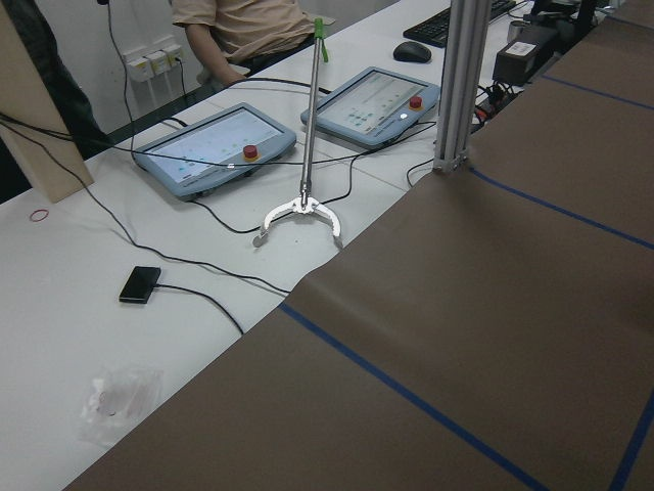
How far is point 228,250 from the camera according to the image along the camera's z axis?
0.831m

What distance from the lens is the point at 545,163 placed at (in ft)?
2.617

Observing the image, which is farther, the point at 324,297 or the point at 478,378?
the point at 324,297

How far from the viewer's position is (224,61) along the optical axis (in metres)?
1.599

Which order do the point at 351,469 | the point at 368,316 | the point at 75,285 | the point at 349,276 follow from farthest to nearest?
the point at 75,285, the point at 349,276, the point at 368,316, the point at 351,469

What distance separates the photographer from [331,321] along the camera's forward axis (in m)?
0.589

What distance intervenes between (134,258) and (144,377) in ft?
0.812

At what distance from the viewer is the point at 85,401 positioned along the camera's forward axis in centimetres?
64.3

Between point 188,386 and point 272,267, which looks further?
point 272,267

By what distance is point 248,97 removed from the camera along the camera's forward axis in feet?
4.010

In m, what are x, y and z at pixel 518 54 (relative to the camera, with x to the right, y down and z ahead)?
(0.472, -0.475, 1.167)

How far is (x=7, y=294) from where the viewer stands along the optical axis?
79.0 centimetres

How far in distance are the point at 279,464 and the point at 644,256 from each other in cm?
54.7

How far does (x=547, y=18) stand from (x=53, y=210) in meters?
1.395

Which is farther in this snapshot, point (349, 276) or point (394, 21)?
point (394, 21)

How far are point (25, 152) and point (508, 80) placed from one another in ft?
3.585

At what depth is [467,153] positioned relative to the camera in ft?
2.614

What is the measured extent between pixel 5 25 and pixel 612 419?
102.4 cm

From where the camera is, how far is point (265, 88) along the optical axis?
4.114 ft

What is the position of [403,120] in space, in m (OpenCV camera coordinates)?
(0.169, -0.283, 1.056)

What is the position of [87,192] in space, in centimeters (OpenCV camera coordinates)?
(-48.9, -11.1, 96.7)

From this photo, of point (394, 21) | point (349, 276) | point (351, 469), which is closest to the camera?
point (351, 469)

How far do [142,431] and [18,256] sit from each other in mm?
531
